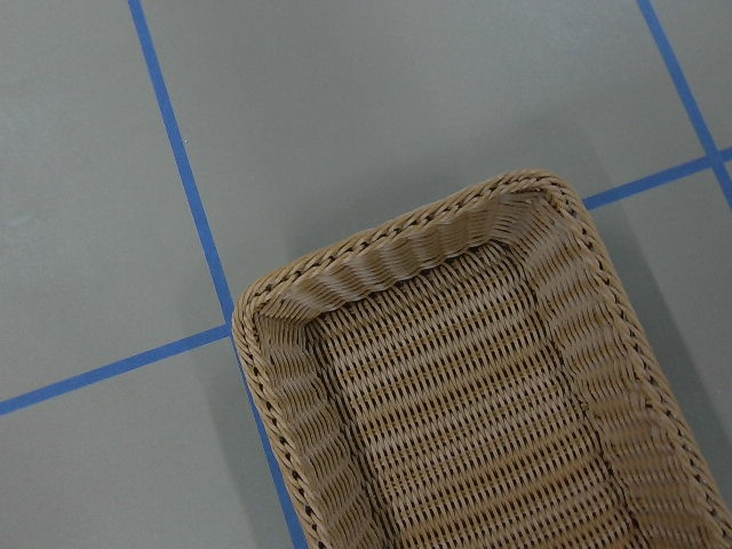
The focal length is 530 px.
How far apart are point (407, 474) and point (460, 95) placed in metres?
0.30

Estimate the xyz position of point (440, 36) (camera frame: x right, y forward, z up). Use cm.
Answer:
(6.2, 44.0, 20.0)

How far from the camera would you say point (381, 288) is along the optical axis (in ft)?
1.32

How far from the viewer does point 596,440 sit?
0.38 metres

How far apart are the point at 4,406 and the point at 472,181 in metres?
0.41

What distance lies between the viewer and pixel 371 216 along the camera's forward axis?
0.42 m

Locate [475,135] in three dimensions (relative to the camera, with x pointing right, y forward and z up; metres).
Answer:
(0.088, 0.428, 0.114)

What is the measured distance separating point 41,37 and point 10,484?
0.37 m

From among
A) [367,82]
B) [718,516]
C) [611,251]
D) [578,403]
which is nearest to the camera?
[718,516]

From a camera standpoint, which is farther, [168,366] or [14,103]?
[14,103]

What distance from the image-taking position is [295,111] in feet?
1.44

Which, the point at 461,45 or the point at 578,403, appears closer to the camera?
the point at 578,403

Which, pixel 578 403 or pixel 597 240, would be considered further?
pixel 578 403

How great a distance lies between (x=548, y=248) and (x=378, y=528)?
0.23 m

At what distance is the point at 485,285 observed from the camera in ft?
1.31

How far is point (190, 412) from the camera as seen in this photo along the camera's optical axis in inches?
16.14

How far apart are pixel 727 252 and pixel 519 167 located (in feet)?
0.56

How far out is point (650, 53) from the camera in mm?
430

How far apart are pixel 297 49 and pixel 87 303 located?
0.27 metres

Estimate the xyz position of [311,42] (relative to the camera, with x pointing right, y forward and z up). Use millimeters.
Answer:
(-45, 445, 196)

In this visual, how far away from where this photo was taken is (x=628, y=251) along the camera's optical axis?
410 mm

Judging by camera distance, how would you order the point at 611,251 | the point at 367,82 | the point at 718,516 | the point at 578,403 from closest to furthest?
the point at 718,516 < the point at 578,403 < the point at 611,251 < the point at 367,82

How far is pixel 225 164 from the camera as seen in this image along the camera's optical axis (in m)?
0.43
